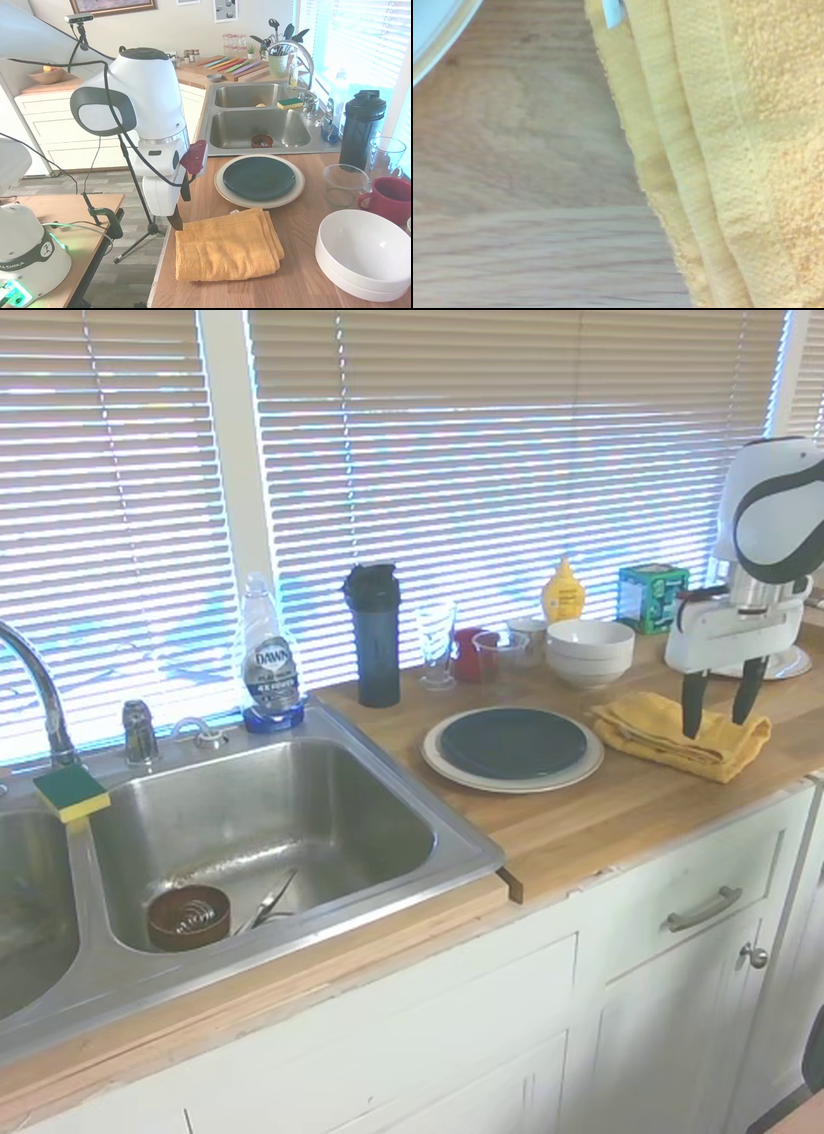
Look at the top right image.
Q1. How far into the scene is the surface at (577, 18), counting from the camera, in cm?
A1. It's roughly 22.7 cm from the lens.

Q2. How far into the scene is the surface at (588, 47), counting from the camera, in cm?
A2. It's roughly 22.7 cm from the lens.

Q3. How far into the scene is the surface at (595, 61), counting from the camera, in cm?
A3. It's roughly 22.7 cm from the lens.

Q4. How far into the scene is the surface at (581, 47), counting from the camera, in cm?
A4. It's roughly 22.7 cm from the lens.

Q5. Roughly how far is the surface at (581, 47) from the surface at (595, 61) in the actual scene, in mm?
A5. About 7 mm, straight-line.

